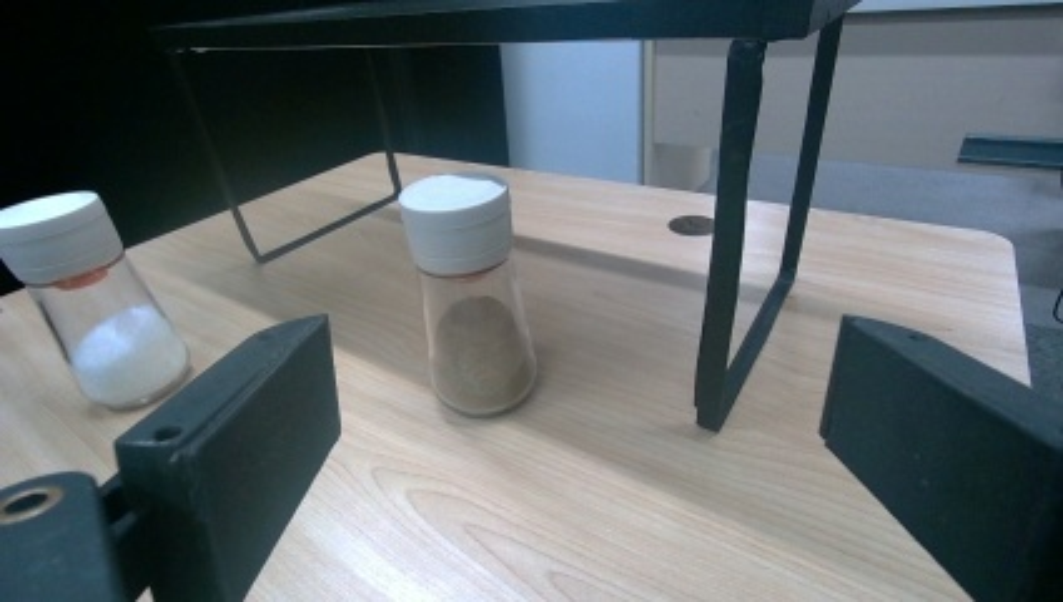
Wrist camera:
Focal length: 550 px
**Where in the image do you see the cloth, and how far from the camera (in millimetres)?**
No cloth in this image.

